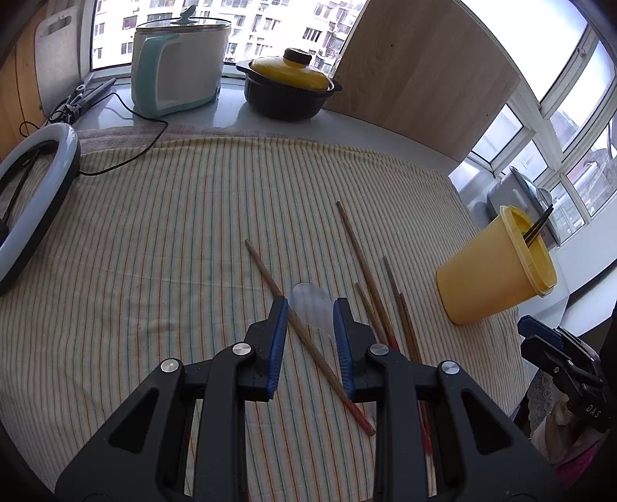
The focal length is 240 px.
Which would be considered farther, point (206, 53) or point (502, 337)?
point (502, 337)

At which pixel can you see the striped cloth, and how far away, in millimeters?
(174, 239), 196 millimeters

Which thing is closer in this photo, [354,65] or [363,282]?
[363,282]

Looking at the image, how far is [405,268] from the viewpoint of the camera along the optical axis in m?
0.282

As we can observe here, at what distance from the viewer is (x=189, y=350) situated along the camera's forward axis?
6.03 inches

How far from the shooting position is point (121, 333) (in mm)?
135

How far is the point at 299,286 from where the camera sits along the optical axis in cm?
21.9

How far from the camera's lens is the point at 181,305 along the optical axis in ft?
0.555

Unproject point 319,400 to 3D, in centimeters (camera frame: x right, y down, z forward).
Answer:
(0.8, 13.0, 16.7)

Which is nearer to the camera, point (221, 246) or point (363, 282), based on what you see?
point (221, 246)

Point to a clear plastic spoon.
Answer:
[312, 305]

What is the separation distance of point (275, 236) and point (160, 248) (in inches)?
4.52

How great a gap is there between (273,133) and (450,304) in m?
0.351

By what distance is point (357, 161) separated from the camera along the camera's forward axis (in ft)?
1.223

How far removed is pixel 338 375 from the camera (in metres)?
0.186

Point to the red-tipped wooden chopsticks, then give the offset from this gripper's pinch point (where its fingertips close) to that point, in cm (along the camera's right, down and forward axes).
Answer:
[306,337], offset (-0.2, 4.5, 6.2)

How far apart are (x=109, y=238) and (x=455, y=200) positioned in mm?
595

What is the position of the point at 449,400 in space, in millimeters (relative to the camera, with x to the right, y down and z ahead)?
(40, 45, 48)

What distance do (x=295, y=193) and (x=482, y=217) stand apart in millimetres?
517

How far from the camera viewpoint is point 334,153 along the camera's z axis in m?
0.360
